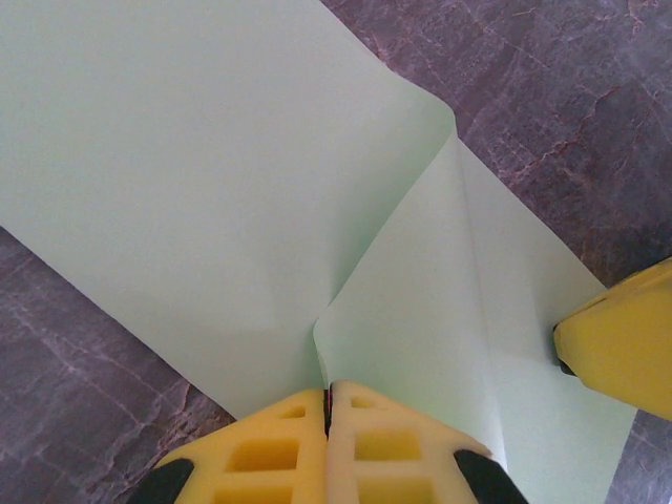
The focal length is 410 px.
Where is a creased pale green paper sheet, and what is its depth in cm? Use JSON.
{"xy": [208, 160], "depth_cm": 9.8}
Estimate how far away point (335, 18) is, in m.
0.115
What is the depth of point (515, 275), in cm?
11.8
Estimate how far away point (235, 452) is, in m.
0.068
